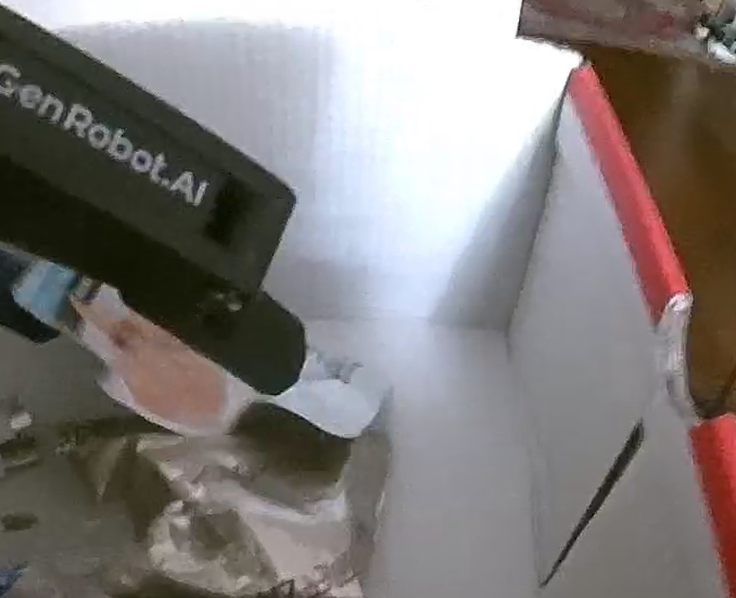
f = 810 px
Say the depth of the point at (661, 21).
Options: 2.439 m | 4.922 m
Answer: 2.439 m
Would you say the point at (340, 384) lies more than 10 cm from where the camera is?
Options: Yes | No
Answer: Yes
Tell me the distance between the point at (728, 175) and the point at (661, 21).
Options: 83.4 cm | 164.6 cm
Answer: 83.4 cm
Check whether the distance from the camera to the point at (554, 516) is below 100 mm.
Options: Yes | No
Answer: No
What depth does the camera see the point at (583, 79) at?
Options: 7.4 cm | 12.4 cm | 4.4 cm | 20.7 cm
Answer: 20.7 cm
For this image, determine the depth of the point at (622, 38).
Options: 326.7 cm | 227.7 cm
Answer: 227.7 cm
